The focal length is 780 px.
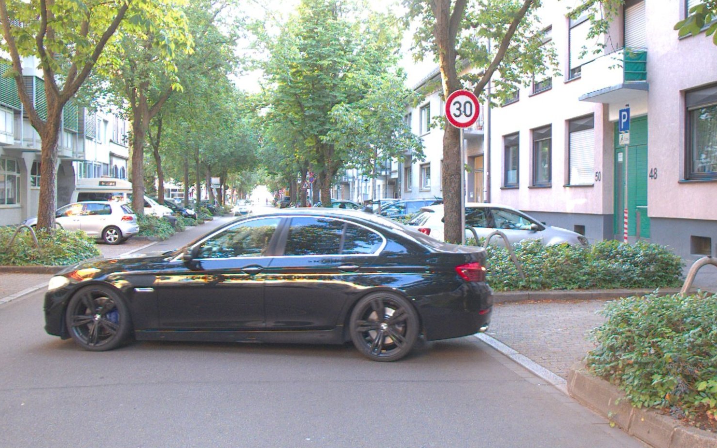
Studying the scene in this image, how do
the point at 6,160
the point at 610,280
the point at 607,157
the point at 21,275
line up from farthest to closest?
the point at 6,160
the point at 607,157
the point at 21,275
the point at 610,280

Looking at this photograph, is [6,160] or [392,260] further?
[6,160]

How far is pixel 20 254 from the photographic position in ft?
55.7

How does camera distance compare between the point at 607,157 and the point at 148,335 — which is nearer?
the point at 148,335

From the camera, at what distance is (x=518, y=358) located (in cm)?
784

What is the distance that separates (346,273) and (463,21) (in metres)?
9.11

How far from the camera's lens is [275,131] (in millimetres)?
57874

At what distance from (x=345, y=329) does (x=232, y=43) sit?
24.2 m

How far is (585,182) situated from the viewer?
22.6m

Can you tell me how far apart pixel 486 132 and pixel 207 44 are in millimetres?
11684

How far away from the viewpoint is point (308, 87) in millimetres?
39397

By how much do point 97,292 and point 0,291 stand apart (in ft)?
22.6

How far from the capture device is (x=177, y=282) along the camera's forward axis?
7.88 metres

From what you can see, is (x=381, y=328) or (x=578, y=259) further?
(x=578, y=259)

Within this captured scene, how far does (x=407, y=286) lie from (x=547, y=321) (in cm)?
317

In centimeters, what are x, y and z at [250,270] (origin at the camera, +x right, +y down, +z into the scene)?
(-108, 44, 785)

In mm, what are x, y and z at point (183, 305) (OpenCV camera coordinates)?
(-1768, 782, 7911)

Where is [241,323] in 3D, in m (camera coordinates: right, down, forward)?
(-1.16, 0.94, 7.77)

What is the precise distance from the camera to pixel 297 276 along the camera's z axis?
768cm

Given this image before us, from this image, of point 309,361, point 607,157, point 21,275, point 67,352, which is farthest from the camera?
point 607,157

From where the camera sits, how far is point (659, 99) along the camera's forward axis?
17928 mm

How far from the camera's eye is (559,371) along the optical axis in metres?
7.16

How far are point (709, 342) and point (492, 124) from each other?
86.7 feet
